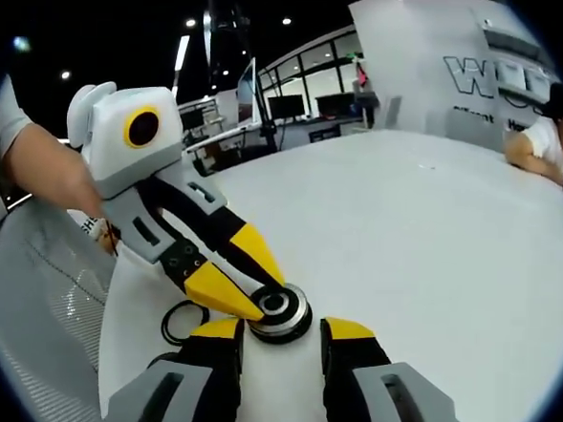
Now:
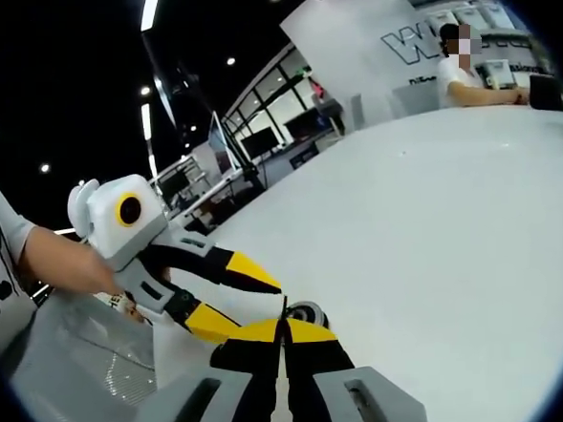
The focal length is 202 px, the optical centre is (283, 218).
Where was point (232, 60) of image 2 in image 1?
[288, 21]
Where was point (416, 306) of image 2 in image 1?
[411, 339]
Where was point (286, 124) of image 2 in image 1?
[317, 98]
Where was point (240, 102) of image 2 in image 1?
[280, 63]
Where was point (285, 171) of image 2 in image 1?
[302, 141]
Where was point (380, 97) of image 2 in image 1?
[420, 109]
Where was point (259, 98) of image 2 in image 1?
[300, 66]
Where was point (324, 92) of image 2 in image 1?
[367, 82]
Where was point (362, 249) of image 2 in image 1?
[368, 250]
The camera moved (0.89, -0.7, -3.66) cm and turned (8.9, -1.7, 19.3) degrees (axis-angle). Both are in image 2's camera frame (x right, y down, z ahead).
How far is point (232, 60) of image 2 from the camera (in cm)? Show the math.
Same point in image 1: (288, 21)
Lens distortion: too large to triangulate
Estimated depth ≈ 232.8 cm
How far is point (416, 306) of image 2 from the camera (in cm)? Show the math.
Same point in image 1: (411, 339)
Lens distortion: too large to triangulate
Estimated depth ≈ 11.4 cm
